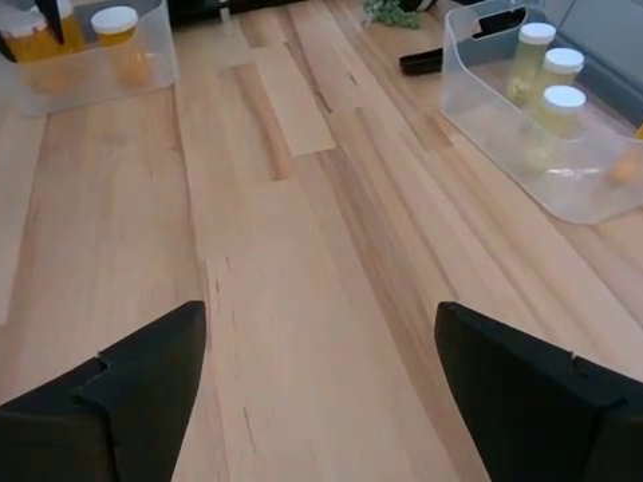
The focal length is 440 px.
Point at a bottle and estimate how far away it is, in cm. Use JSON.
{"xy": [563, 99], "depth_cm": 30.0}
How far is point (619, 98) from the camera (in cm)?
37.7
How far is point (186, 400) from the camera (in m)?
0.091
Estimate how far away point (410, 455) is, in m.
0.227
